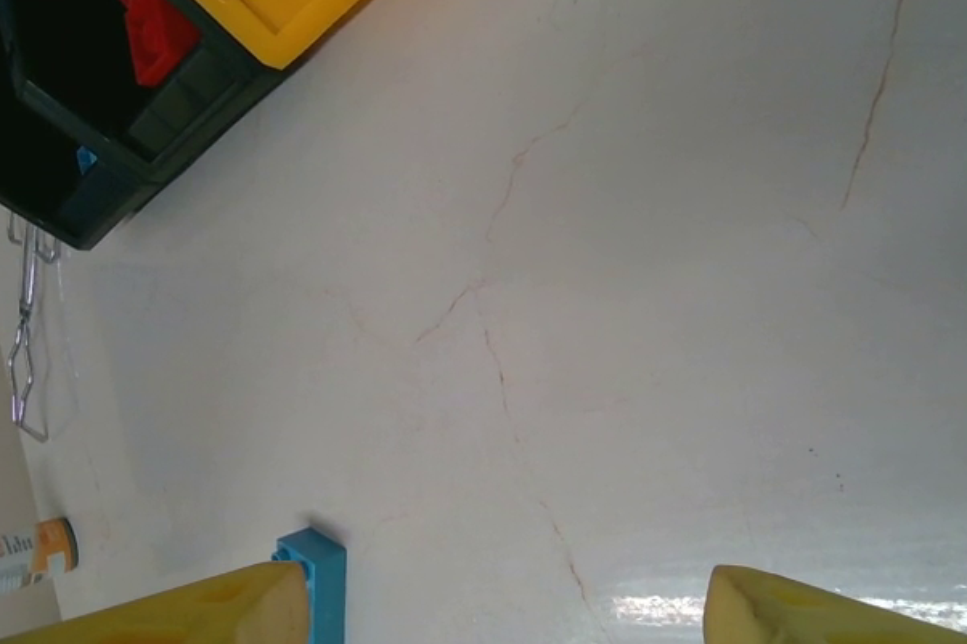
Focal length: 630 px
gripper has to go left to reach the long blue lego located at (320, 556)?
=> Yes.
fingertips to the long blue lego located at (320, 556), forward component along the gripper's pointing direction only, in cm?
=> Around 16 cm.
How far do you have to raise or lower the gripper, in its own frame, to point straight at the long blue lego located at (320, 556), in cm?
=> Down: 14 cm.
